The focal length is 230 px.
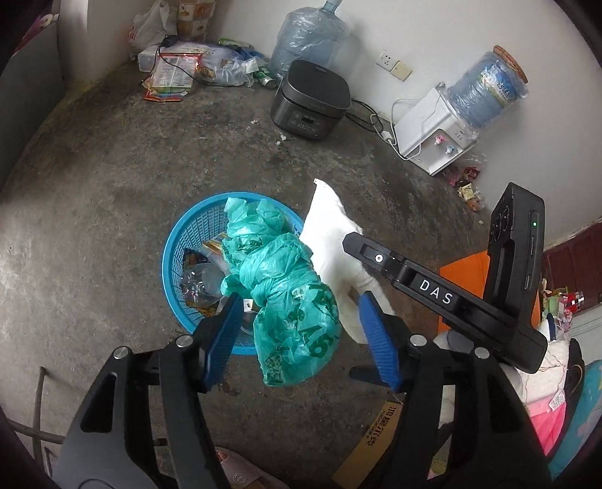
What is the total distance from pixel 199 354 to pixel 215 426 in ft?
1.707

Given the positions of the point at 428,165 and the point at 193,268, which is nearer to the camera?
the point at 193,268

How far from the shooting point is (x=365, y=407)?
0.531 metres

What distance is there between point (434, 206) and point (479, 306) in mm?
1103

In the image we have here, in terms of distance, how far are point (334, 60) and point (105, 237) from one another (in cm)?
118.8

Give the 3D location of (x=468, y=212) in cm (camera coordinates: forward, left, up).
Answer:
(120.9, -106.5, 17.4)

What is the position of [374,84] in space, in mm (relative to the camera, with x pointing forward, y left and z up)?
(956, -369, 803)

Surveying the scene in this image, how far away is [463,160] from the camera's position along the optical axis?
109.4 centimetres

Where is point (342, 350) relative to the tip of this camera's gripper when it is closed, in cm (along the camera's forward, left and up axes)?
(43.9, -10.7, -26.3)

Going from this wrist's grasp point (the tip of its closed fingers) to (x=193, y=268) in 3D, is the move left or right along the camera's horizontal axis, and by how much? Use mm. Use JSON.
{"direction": "left", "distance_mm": 171}

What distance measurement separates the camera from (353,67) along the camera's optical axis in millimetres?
900

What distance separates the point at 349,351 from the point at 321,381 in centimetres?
11.6

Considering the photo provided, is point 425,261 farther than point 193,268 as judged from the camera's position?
Yes

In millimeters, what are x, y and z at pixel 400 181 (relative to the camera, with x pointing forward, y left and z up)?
(942, -429, 260)

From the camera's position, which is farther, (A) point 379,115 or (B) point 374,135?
(A) point 379,115

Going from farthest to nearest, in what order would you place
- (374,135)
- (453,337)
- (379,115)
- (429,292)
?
(379,115), (374,135), (453,337), (429,292)

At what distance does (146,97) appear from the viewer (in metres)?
0.575

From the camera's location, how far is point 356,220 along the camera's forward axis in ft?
2.438

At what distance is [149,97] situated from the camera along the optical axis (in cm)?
57.9

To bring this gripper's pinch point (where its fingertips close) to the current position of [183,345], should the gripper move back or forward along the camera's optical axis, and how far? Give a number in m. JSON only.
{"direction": "back", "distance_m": 0.060}

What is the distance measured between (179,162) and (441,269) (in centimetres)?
105.4

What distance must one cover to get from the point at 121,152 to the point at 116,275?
0.369 meters

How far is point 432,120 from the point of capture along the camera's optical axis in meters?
0.844

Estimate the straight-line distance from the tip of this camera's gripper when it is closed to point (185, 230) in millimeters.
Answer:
264

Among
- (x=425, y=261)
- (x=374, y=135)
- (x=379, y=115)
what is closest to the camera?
(x=425, y=261)

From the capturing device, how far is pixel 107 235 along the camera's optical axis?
1.376 feet

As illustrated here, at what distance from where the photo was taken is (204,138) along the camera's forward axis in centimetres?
62.0
